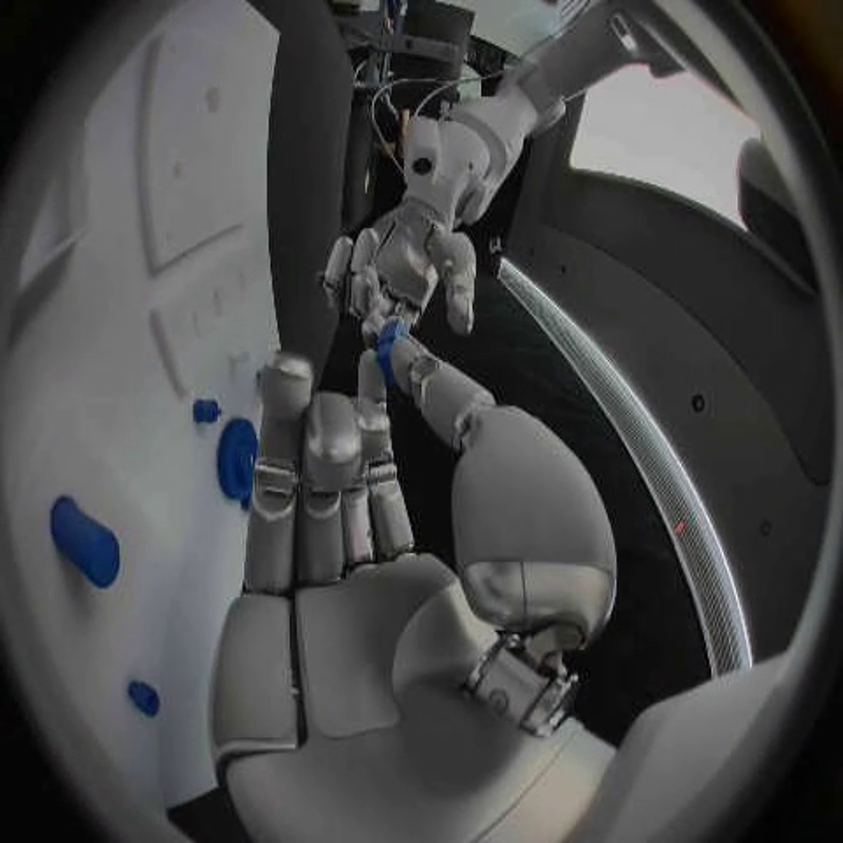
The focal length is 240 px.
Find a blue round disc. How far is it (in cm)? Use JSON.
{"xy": [237, 461], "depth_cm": 17.3}
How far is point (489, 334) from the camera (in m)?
1.642
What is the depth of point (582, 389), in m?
1.488
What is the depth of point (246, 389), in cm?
20.6
